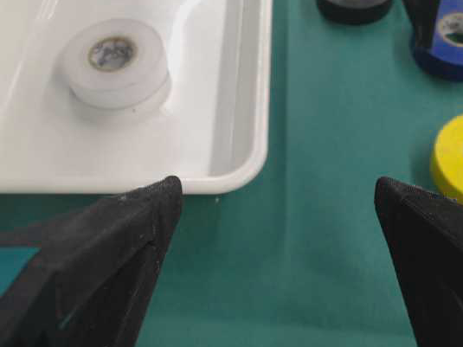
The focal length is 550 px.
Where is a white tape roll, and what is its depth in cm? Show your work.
Location: (114, 65)
Edge pixels: (67, 80), (163, 48)
Size in the image = sqrt((163 - 67)^2 + (80 - 48)^2) = 101 px
Physical size: about 7.3 cm
Distance = focal length * physical size / size in the image = 550 * 7.3 / 101 = 39.8 cm
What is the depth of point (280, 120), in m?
0.403
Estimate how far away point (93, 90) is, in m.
0.394
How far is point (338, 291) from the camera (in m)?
0.331
